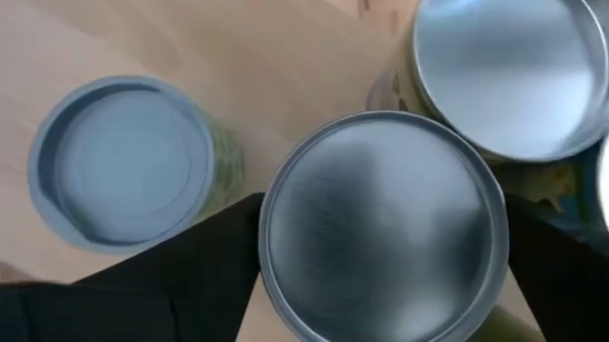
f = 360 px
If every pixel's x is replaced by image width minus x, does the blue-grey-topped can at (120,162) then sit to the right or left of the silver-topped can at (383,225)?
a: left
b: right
b: right

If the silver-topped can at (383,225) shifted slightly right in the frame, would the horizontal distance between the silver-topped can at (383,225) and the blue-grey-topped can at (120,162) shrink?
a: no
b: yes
a: no

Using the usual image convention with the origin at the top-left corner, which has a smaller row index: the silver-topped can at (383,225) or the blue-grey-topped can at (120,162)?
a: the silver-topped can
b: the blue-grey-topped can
b: the blue-grey-topped can

